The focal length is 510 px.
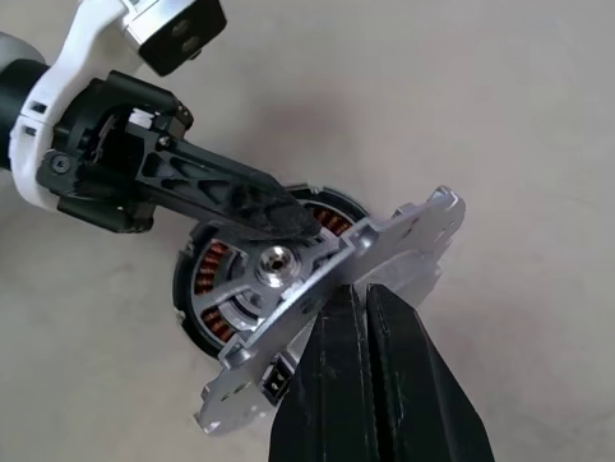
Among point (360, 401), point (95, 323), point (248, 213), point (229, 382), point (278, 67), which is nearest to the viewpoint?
point (360, 401)

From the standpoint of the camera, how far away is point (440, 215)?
110 mm

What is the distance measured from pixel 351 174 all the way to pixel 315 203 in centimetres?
3.4

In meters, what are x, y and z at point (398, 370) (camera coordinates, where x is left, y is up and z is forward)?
(-0.013, -0.020, 0.072)

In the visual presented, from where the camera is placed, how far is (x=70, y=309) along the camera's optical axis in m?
0.239

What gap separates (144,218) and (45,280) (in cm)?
9.8

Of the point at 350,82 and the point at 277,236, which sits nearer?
the point at 277,236

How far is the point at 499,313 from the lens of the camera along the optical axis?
19.9 centimetres

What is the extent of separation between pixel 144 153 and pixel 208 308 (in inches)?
2.45

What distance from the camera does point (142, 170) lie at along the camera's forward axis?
171mm

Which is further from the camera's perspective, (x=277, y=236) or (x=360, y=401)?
(x=277, y=236)

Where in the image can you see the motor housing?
(239, 276)

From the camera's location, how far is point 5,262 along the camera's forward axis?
0.869ft

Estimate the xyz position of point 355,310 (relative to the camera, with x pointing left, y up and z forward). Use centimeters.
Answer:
(-0.8, -1.3, 8.6)

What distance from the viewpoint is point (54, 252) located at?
10.37 inches

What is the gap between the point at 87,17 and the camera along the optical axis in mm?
176

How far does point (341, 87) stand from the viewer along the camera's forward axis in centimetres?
30.6
